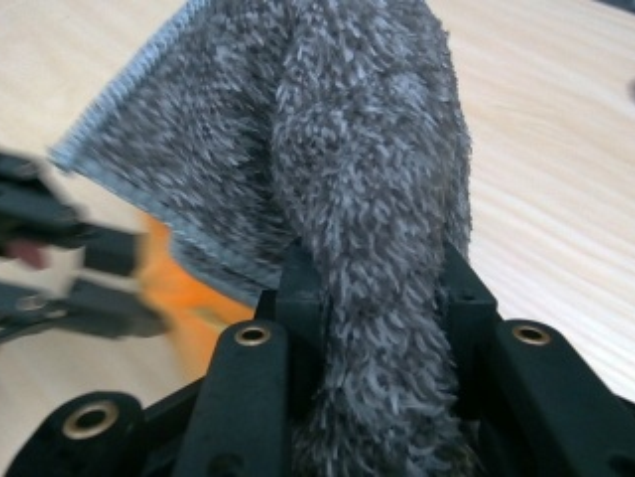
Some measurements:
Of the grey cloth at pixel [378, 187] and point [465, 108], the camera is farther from point [465, 108].
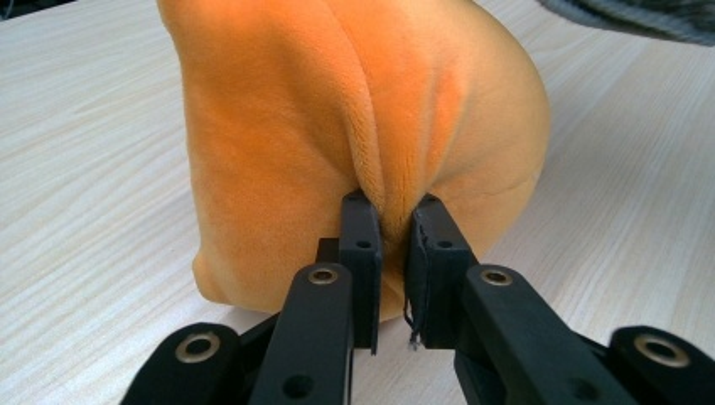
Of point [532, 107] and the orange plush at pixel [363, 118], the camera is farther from point [532, 107].
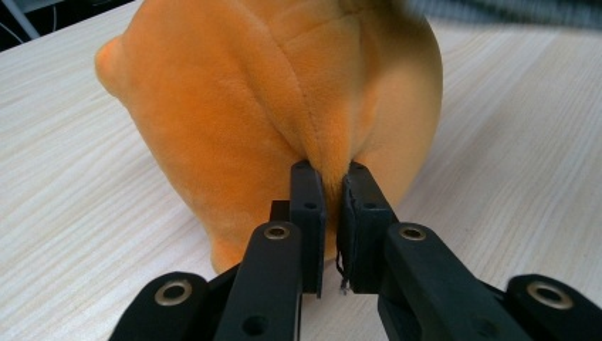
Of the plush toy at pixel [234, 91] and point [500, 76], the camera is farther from point [500, 76].
